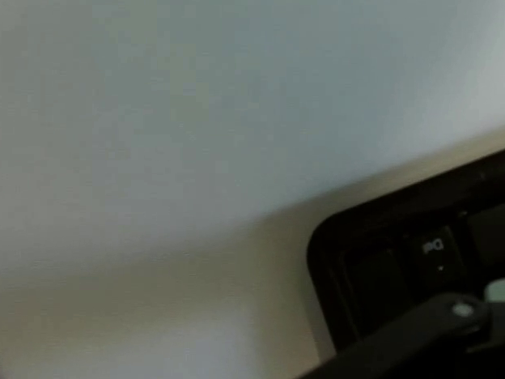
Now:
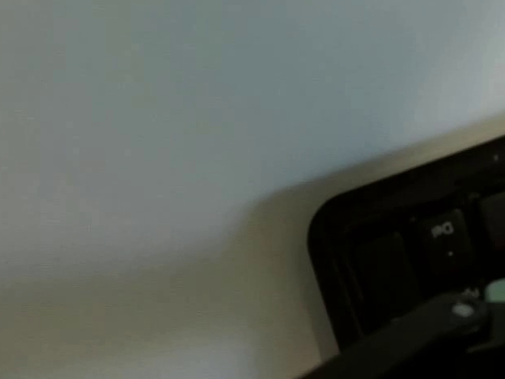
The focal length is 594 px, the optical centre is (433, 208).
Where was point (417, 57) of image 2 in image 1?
[406, 80]
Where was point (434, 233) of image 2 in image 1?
[425, 249]
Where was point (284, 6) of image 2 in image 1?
[279, 35]
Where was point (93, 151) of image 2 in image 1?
[103, 176]
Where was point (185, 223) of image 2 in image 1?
[191, 242]
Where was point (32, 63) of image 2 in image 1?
[43, 94]
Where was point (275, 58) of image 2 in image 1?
[272, 84]
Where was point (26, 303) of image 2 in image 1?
[45, 319]
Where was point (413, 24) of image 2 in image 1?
[402, 49]
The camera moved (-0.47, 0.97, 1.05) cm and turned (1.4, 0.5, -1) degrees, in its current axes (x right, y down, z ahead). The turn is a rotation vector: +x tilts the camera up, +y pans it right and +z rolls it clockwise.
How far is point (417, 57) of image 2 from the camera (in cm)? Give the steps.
Same point in image 1: (406, 80)
Lens distortion: small
Without the rotation = (406, 80) rotated by (-1.4, -0.5, 1) degrees = (403, 95)
Shift in y = 95 - 57 = 38 px
Pixels from centre = 95 - 208 = -113 px
Depth = (focal length · move down - pixels from centre · move ahead) / shift = (594 · 0.97 - (-113) · 1.05) / 38 = (576.18 - (-118.65)) / 38 = 694.83 / 38 = 18.3 cm
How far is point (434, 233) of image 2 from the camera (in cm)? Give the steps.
Same point in image 1: (425, 249)
Lens distortion: small
Without the rotation = (425, 249) rotated by (-1.4, -0.5, 1) degrees = (419, 263)
Shift in y = 263 - 233 = 30 px
Pixels from centre = 263 - 208 = 55 px
Depth = (focal length · move down - pixels from centre · move ahead) / shift = (594 · 0.97 - 55 · 1.05) / 30 = (576.18 - 57.75) / 30 = 518.43 / 30 = 17.3 cm
